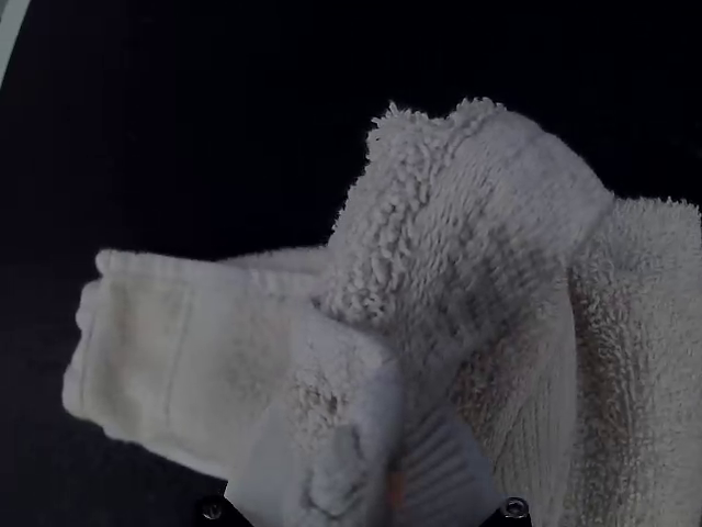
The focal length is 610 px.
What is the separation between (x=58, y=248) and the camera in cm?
36.7

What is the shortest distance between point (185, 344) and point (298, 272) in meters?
0.063

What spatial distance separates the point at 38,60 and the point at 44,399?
0.286m

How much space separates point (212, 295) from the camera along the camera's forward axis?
0.245 metres

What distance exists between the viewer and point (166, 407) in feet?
0.811

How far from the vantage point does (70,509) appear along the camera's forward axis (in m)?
0.332

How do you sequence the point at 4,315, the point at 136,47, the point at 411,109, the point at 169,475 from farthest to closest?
the point at 4,315 → the point at 136,47 → the point at 169,475 → the point at 411,109

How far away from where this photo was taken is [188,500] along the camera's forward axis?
26.3cm

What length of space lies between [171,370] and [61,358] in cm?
15.2

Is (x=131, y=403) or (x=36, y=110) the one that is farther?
(x=36, y=110)

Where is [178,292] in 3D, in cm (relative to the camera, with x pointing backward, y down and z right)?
(-25.3, 0.8, -7.8)

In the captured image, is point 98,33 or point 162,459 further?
point 98,33

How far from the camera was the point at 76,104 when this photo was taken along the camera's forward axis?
0.379 m

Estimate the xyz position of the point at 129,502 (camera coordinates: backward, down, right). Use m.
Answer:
(-0.292, 0.126, -0.127)

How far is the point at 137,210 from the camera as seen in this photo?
0.311 metres

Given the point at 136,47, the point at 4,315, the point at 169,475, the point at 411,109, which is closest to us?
the point at 411,109

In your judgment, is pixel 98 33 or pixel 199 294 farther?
pixel 98 33

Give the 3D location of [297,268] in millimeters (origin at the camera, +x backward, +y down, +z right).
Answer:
(-228, -2, -23)

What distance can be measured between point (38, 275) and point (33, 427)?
0.371 ft

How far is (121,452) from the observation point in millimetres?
300

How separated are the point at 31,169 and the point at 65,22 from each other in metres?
0.128

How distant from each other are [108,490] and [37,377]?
0.117m

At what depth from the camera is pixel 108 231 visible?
327 mm
